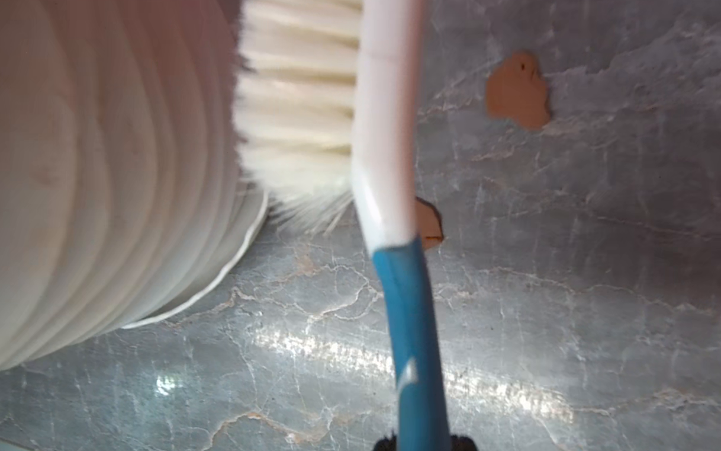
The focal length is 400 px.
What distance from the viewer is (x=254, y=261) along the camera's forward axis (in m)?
0.235

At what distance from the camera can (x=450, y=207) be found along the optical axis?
0.197 meters

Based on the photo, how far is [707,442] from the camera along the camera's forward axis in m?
0.159

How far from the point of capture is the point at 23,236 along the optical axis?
11.5cm

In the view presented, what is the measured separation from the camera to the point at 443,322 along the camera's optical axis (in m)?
0.200

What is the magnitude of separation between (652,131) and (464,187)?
0.289 ft

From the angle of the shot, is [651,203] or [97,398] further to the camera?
[97,398]

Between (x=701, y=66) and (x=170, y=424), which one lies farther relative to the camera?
(x=170, y=424)

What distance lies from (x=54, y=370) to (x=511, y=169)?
0.306 metres

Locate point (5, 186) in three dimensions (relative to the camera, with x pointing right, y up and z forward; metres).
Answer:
(-0.082, 0.008, 0.108)

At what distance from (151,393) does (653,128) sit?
1.009 ft

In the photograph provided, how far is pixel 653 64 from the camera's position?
16.3 centimetres

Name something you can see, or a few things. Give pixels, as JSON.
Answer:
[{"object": "brush", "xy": [392, 71]}, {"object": "ceramic pot", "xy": [13, 133]}]

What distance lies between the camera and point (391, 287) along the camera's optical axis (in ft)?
0.238

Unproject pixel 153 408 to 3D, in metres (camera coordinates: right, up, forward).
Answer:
(-0.123, -0.104, 0.261)

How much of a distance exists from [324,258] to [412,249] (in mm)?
151

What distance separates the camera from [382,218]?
72 millimetres
